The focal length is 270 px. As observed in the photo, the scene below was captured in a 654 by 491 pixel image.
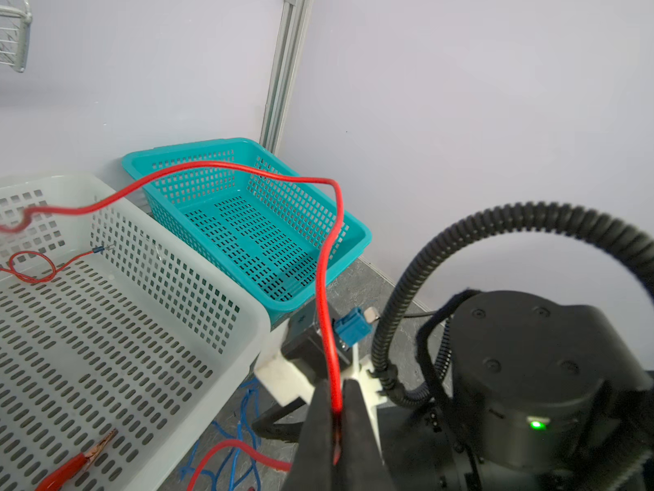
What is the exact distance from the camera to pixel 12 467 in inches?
9.63

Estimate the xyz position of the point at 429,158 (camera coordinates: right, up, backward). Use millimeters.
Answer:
(196, 153, -519)

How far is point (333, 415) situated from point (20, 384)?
15.02 inches

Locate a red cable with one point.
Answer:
[322, 275]

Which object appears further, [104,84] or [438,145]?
[438,145]

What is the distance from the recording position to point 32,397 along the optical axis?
281 millimetres

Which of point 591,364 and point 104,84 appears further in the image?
point 104,84

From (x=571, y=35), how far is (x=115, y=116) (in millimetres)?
655

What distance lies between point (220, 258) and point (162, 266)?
0.077 metres

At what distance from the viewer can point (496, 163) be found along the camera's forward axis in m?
0.465

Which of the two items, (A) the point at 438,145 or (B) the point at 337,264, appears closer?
(B) the point at 337,264

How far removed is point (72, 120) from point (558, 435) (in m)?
0.562

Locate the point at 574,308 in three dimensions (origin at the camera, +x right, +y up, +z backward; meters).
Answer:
(0.118, -0.028, -0.130)

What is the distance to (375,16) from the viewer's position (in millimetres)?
479

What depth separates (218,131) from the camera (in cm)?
57.7

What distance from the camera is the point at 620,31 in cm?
34.1

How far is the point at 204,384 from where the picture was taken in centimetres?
33.6

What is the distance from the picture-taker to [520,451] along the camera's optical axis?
0.117 metres
